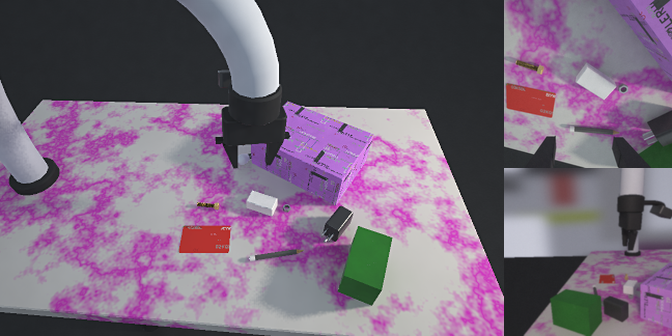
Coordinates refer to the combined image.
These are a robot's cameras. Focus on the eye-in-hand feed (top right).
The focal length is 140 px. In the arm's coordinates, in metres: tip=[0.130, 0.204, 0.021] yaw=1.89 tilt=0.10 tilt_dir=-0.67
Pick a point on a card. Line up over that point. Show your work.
Card: at (530, 100)
Spot straight below the gripper: (584, 85)
Error right in the image ≈ -0.093 m
Error up in the image ≈ -0.044 m
Image right, in the arm's axes = (cos(yaw), sin(yaw)) = (cos(1.89), sin(1.89)) = (-0.314, 0.949)
Image up, in the arm's axes = (-sin(yaw), cos(yaw)) = (-0.949, -0.314)
Move = error right * image right + error up * image up = -0.093 * (-0.314, 0.949) + (-0.044) * (-0.949, -0.314) = (0.071, -0.074) m
Target = tip + move = (0.130, 0.204) + (0.071, -0.074) = (0.201, 0.130) m
Length of the move = sqrt(0.071^2 + (-0.074)^2) = 0.103 m
Lined up to begin with (within 0.02 m)? 0.103 >= 0.02, so no
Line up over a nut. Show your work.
Nut: at (624, 90)
Spot straight below the gripper: (584, 85)
Error right in the image ≈ 0.061 m
Error up in the image ≈ -0.016 m
Image right, in the arm's axes = (cos(yaw), sin(yaw)) = (cos(1.89), sin(1.89)) = (-0.314, 0.949)
Image up, in the arm's axes = (-sin(yaw), cos(yaw)) = (-0.949, -0.314)
Move = error right * image right + error up * image up = 0.061 * (-0.314, 0.949) + (-0.016) * (-0.949, -0.314) = (-0.004, 0.063) m
Target = tip + move = (0.130, 0.204) + (-0.004, 0.063) = (0.126, 0.267) m
Length of the move = sqrt((-0.004)^2 + 0.063^2) = 0.063 m
Lined up to begin with (within 0.02 m)? 0.063 >= 0.02, so no
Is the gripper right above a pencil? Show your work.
Pencil: at (593, 130)
Spot straight below the gripper: (584, 85)
Error right in the image ≈ 0.018 m
Error up in the image ≈ -0.098 m
Image right, in the arm's axes = (cos(yaw), sin(yaw)) = (cos(1.89), sin(1.89)) = (-0.314, 0.949)
Image up, in the arm's axes = (-sin(yaw), cos(yaw)) = (-0.949, -0.314)
Move = error right * image right + error up * image up = 0.018 * (-0.314, 0.949) + (-0.098) * (-0.949, -0.314) = (0.087, 0.048) m
Target = tip + move = (0.130, 0.204) + (0.087, 0.048) = (0.217, 0.252) m
Length of the move = sqrt(0.087^2 + 0.048^2) = 0.099 m
Lined up (within 0.02 m)? 0.099 >= 0.02, so no
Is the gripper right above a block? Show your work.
Block: at (595, 81)
Spot straight below the gripper: (584, 85)
Error right in the image ≈ 0.014 m
Error up in the image ≈ 0.007 m
Image right, in the arm's axes = (cos(yaw), sin(yaw)) = (cos(1.89), sin(1.89)) = (-0.314, 0.949)
Image up, in the arm's axes = (-sin(yaw), cos(yaw)) = (-0.949, -0.314)
Move = error right * image right + error up * image up = 0.014 * (-0.314, 0.949) + 0.007 * (-0.949, -0.314) = (-0.011, 0.011) m
Target = tip + move = (0.130, 0.204) + (-0.011, 0.011) = (0.119, 0.215) m
Length of the move = sqrt((-0.011)^2 + 0.011^2) = 0.016 m
Lined up (within 0.02 m)? 0.016 < 0.02, so yes
